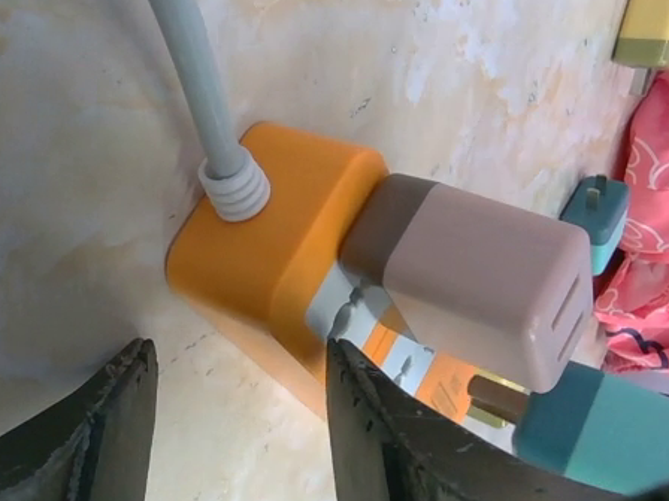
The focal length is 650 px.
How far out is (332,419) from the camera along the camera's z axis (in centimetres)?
12.8

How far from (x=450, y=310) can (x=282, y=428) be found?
99 mm

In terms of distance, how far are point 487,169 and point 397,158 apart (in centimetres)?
8.0

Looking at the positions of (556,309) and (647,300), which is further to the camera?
(647,300)

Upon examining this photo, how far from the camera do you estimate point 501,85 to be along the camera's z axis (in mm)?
272

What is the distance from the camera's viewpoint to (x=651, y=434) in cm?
15.3

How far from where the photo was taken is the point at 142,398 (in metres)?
0.118

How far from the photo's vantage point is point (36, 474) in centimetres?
6.8

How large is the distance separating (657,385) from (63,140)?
2.528ft

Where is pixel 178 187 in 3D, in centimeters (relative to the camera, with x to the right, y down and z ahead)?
(-3.5, -1.4, 14.1)

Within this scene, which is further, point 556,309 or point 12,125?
point 556,309

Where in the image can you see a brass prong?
[492,395]

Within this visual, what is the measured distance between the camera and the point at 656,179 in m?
0.444

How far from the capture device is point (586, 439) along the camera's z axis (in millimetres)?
155

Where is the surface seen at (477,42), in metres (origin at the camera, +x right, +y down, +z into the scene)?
(0.050, -0.075, 0.243)

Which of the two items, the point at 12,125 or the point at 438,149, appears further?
the point at 438,149

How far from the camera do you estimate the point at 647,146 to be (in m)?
0.447

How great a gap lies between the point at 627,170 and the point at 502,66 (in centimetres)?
23.3
